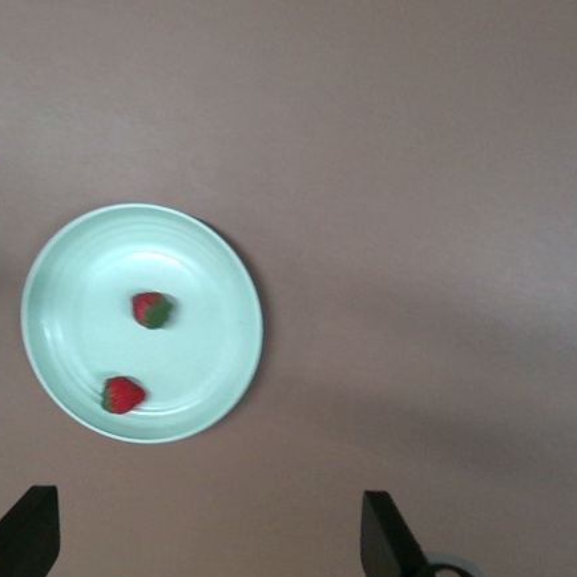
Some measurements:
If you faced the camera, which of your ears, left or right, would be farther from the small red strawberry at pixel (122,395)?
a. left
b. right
a. left
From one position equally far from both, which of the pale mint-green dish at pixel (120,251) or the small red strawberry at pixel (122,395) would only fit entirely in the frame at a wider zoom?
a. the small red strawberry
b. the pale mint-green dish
b. the pale mint-green dish
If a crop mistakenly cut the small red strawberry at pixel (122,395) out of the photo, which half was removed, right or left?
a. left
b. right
a. left
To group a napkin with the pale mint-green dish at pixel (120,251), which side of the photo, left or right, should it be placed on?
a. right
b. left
b. left
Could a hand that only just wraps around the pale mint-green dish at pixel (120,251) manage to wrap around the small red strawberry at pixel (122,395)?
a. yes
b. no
a. yes
